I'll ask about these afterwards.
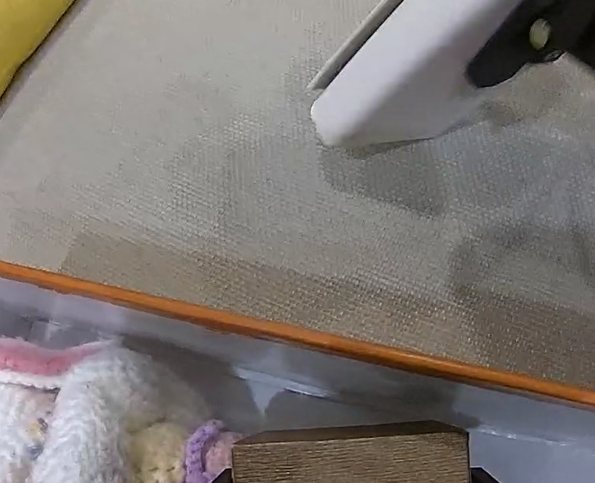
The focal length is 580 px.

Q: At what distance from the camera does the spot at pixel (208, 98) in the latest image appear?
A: 30.0cm
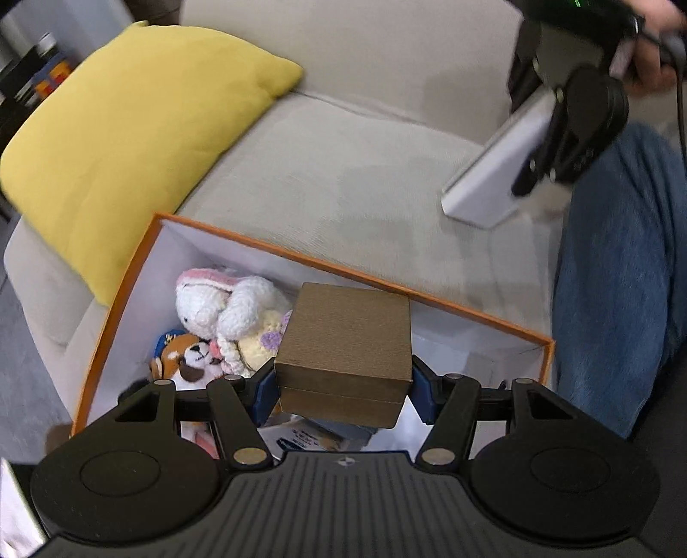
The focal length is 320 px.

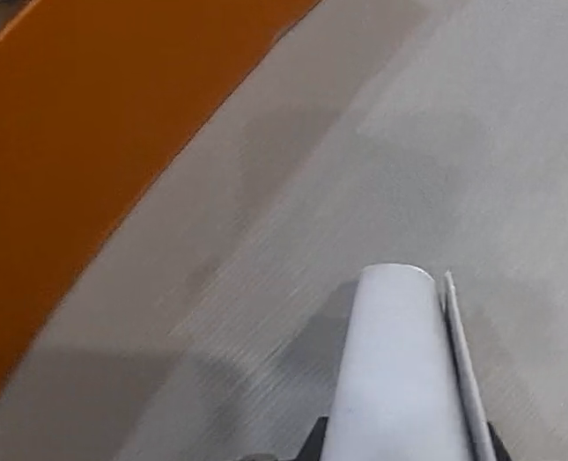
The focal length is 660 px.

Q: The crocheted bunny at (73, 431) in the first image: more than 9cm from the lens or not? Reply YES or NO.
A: YES
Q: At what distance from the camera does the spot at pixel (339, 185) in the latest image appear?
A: 25.6cm
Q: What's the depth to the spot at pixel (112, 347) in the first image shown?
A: 19.3cm
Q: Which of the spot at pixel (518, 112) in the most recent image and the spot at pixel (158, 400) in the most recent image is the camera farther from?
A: The spot at pixel (518, 112) in the most recent image
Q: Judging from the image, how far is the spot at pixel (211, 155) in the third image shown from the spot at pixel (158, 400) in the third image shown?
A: 9.6cm
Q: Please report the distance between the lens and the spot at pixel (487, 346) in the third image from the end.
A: 21.7cm
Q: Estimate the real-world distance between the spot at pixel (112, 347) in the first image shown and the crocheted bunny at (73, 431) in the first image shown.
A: 3.8cm
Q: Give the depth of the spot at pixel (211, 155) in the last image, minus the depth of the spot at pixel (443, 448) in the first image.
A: 13.5cm
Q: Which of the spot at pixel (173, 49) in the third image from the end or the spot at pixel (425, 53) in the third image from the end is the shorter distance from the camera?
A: The spot at pixel (425, 53) in the third image from the end
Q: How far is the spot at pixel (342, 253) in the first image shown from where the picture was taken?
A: 24.4cm
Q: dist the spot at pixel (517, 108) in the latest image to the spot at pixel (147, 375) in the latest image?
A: 18.9cm
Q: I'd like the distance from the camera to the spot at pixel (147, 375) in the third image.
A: 23.4cm
